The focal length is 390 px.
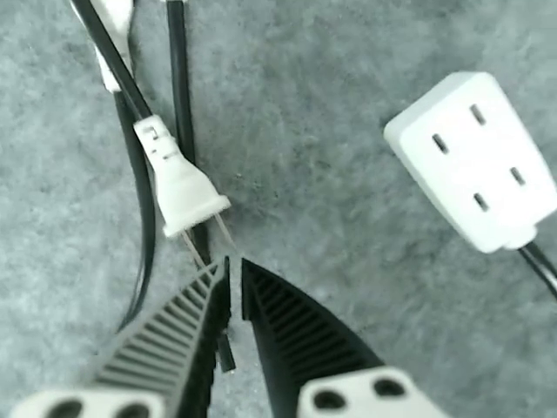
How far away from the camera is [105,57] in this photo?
0.368ft

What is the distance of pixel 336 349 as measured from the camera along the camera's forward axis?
0.08 meters

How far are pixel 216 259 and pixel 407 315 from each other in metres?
0.06

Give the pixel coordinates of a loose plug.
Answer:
(178, 187)

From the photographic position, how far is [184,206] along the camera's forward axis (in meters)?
0.11

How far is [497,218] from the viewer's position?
9.9cm

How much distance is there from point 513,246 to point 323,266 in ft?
0.17

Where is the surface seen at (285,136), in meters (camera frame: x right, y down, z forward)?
(0.005, -0.021, 0.118)

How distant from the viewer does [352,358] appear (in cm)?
7.7

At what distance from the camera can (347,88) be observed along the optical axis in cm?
11.3

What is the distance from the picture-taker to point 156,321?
0.292ft

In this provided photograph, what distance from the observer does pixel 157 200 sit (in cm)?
11.5

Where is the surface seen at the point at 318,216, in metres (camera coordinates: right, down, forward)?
(0.015, 0.003, 0.121)

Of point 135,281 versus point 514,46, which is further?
point 135,281

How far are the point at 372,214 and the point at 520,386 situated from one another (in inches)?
2.79

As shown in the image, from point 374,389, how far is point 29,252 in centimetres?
11.8
